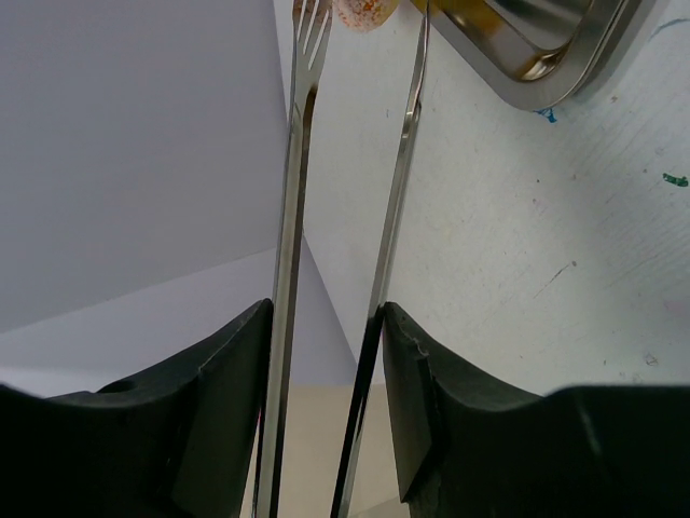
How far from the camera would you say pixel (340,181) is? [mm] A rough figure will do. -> 551 millimetres
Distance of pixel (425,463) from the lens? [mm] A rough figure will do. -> 73 millimetres
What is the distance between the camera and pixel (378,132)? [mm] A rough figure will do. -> 366 millimetres
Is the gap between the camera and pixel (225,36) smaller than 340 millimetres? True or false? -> false
